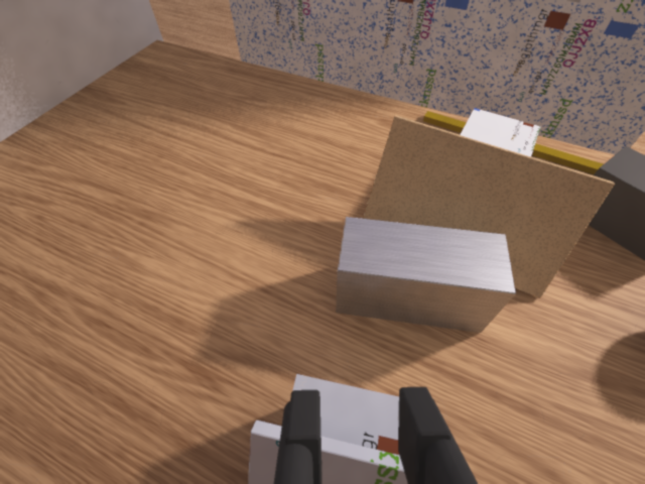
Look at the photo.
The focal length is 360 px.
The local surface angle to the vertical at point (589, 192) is 29 degrees.
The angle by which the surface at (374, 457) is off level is 34 degrees.
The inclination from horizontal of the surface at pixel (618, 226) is 90 degrees.
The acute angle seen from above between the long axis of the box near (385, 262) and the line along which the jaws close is 11 degrees.
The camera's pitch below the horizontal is 54 degrees.
